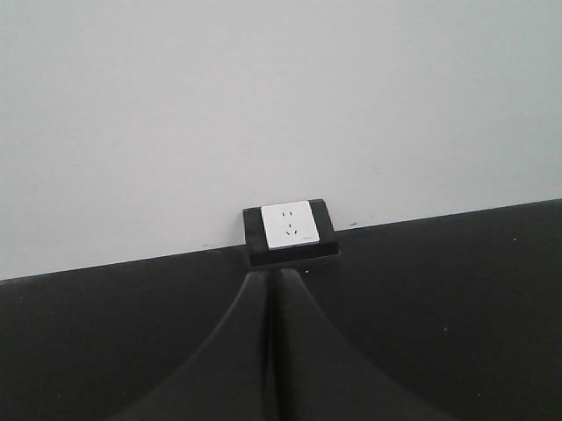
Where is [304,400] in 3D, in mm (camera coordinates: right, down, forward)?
(5, 30, 62)

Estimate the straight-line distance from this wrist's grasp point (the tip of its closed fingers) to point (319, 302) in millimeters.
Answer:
491

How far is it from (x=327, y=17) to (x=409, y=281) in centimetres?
41.8

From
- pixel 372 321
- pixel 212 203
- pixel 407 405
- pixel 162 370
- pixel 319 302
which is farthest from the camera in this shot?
pixel 212 203

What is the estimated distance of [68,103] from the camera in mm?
663

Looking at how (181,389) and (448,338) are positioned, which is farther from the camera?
(448,338)

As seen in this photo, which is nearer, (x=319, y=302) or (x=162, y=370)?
(x=162, y=370)

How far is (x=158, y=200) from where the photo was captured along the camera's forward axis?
0.736 meters

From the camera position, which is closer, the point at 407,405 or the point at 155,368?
the point at 407,405

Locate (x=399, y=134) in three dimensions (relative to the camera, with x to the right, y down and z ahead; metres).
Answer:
(0.228, -0.099, 0.765)

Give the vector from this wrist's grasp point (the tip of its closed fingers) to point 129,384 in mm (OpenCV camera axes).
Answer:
(-154, 182, 357)

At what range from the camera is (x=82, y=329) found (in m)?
0.585

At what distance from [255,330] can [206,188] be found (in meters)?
0.667

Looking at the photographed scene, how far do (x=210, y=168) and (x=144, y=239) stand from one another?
0.558 feet

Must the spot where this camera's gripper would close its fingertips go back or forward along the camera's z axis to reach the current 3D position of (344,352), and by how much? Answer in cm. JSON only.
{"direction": "back", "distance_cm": 4.3}

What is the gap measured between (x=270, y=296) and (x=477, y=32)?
30.02 inches

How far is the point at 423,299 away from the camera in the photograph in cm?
57.5

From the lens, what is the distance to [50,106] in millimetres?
660

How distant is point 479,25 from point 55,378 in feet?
2.610

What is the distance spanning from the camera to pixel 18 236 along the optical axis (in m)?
0.716

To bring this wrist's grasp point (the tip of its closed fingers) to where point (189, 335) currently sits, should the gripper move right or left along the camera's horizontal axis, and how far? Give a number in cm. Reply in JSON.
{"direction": "left", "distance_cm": 10.3}

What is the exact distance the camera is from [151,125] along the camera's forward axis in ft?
2.272

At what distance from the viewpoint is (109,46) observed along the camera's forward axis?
644mm

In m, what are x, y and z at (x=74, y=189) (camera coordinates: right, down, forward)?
(-0.318, -0.003, 0.707)

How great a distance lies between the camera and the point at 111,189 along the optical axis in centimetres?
71.7

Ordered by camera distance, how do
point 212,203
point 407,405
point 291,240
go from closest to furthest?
point 407,405
point 291,240
point 212,203

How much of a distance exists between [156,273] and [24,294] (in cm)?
20.6
